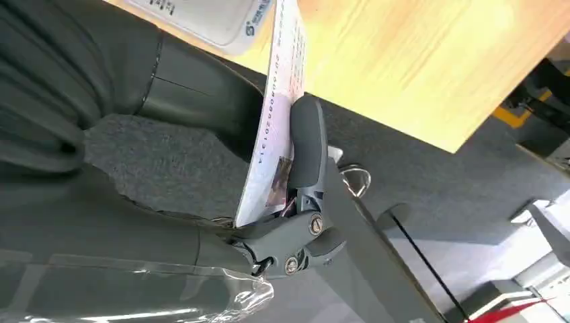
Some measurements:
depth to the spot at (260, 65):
13.6 inches.
